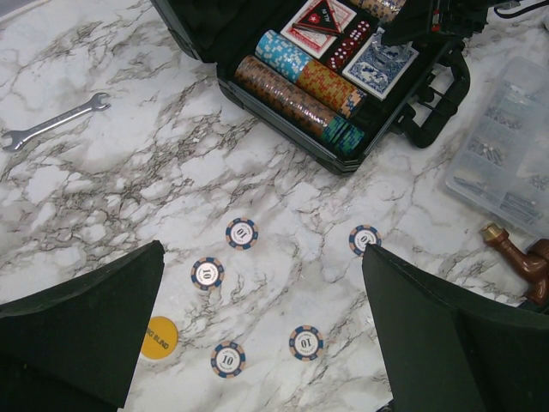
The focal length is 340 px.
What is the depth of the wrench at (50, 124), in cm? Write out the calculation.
True size ≈ 12.9 cm
Endpoints: (12, 141), (103, 102)
Apparent size = √((103 − 12)² + (141 − 102)²) = 99 px
Distance from the camera = focal length × true size / apparent size = 340 × 12.9 / 99 = 44.3 cm
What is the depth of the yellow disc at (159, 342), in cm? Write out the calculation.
True size ≈ 4.7 cm
Endpoints: (155, 359), (166, 318)
Apparent size = √((166 − 155)² + (359 − 318)²) = 42 px
Distance from the camera = focal length × true size / apparent size = 340 × 4.7 / 42 = 38.0 cm
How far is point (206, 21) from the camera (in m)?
0.385
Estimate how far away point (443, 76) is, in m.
0.455
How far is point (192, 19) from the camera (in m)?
0.365
